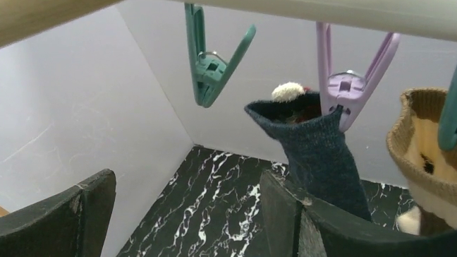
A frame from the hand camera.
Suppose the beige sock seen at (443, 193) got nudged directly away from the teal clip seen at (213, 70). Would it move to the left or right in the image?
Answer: right
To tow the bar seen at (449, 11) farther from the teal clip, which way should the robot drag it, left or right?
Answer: right
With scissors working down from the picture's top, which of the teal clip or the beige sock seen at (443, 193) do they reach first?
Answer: the teal clip
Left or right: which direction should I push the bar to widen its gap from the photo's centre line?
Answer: right
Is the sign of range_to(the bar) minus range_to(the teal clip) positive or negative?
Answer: negative
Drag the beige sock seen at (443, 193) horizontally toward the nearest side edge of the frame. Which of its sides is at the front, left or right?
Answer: right
